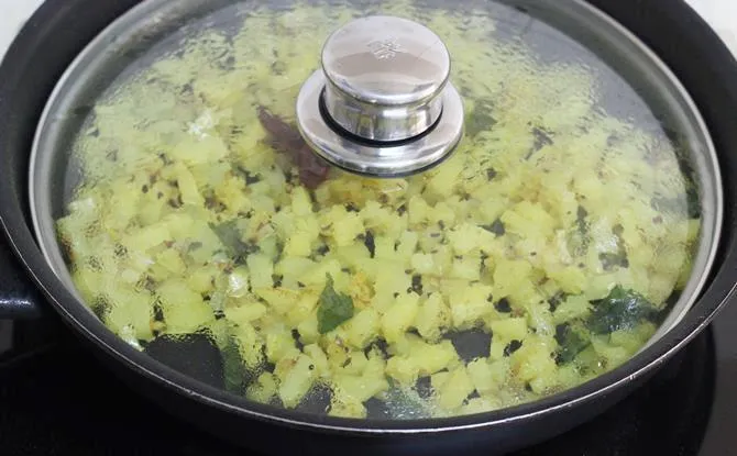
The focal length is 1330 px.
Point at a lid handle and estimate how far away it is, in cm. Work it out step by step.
Position in the image: (382, 99)
Edges: (331, 163), (435, 35)
Apparent size = √((435 - 331)² + (163 - 35)²) = 165 px
Physical size ≈ 5.6 cm
Depth = focal length × physical size / apparent size = 1330 × 5.6 / 165 = 45.1 cm
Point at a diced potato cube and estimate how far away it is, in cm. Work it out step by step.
Position in the image: (360, 386)
Edges: (332, 384), (388, 388)
Apparent size = √((388 - 332)² + (388 - 384)²) = 56 px
Physical size ≈ 1.8 cm
Depth = focal length × physical size / apparent size = 1330 × 1.8 / 56 = 42.8 cm
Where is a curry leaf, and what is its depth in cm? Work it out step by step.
Position in the image: (619, 311)
Edges: (587, 320), (651, 303)
Apparent size = √((651 - 587)² + (320 - 303)²) = 66 px
Physical size ≈ 2.2 cm
Depth = focal length × physical size / apparent size = 1330 × 2.2 / 66 = 44.3 cm
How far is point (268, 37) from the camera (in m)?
0.507
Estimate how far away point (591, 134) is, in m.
0.485
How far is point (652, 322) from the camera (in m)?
0.441
